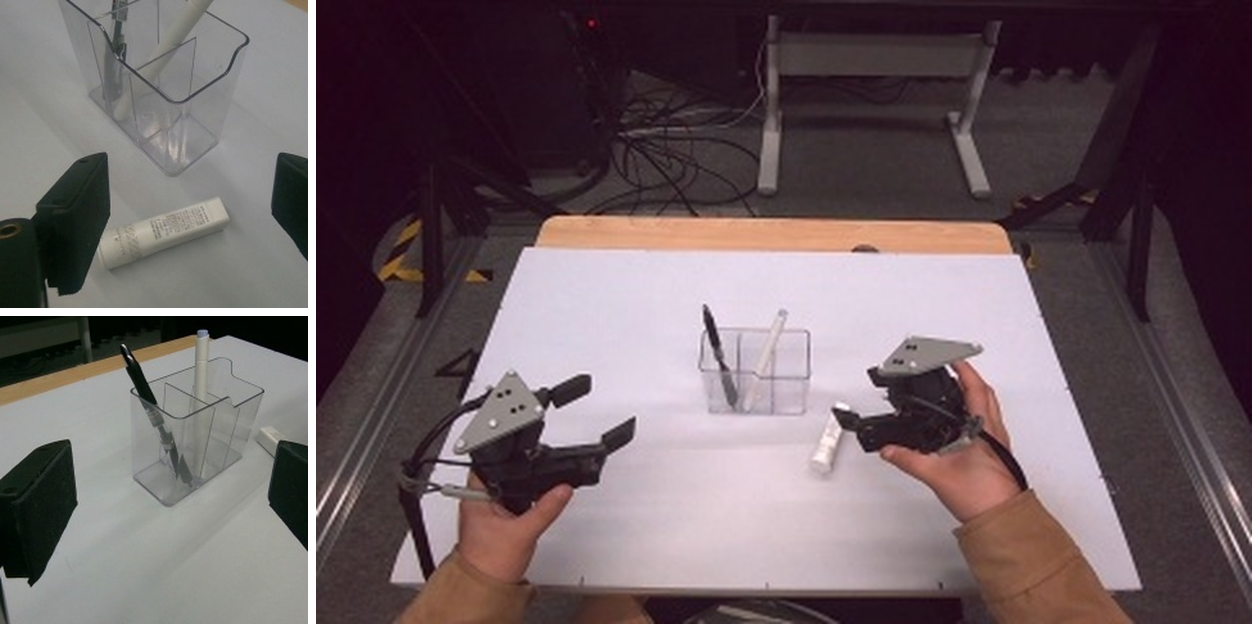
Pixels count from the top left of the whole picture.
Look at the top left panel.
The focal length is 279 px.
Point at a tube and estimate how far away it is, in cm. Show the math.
Location: (164, 231)
Edges: (158, 216), (168, 247)
Apparent size = √((168 - 158)² + (247 - 216)²) = 33 px
Actual size ≈ 2.1 cm
Depth = focal length · actual size / apparent size = 279 · 2.1 / 33 = 17.8 cm
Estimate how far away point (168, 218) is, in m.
0.18
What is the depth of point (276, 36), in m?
0.33
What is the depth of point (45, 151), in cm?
23.8
